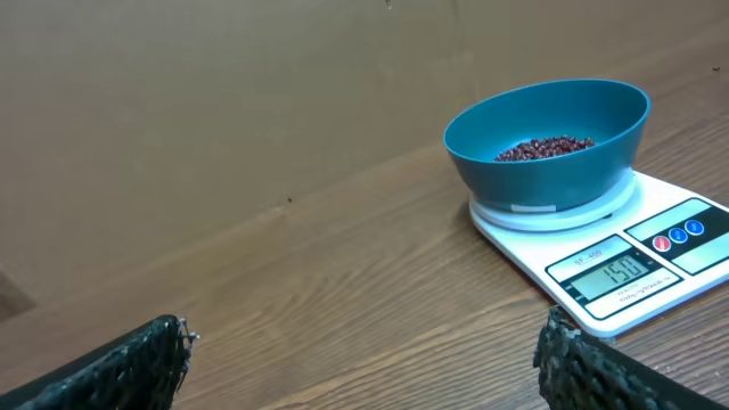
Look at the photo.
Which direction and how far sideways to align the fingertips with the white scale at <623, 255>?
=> Right by 19.3 cm
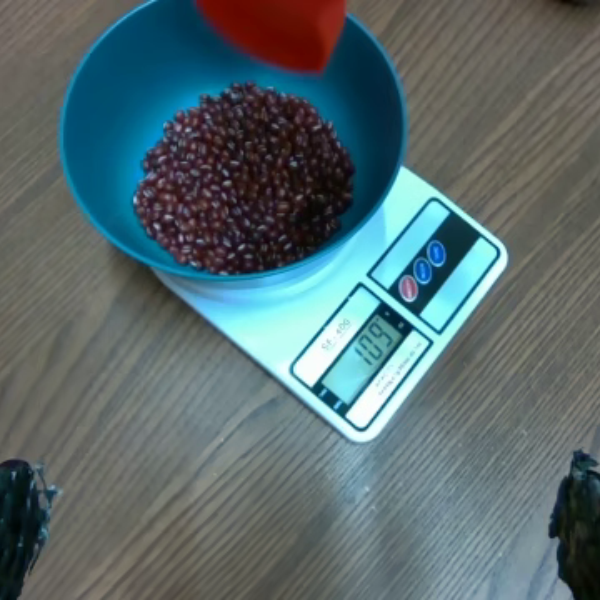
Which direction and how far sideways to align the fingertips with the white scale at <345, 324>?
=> Right by 2.3 cm
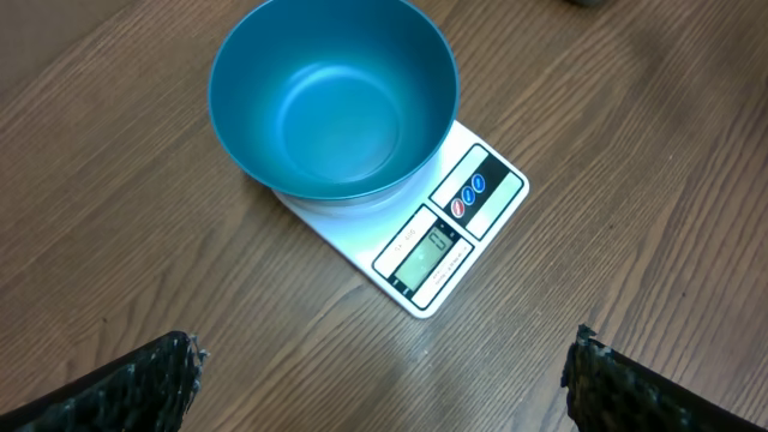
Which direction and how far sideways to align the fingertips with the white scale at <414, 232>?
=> Right by 2.3 cm
